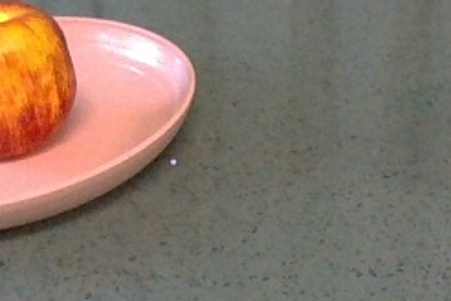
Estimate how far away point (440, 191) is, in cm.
33.2
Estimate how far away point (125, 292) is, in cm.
27.7
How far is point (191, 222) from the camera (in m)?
0.314
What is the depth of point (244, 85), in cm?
42.5
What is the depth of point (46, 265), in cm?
29.0
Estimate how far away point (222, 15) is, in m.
0.515
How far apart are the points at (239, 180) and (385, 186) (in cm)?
6.9
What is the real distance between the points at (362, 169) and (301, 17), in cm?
19.5
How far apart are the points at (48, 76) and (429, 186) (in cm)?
18.2
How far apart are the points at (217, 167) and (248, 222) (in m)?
0.049
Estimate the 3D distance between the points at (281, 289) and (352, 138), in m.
0.119
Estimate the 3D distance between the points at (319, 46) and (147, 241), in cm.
21.6
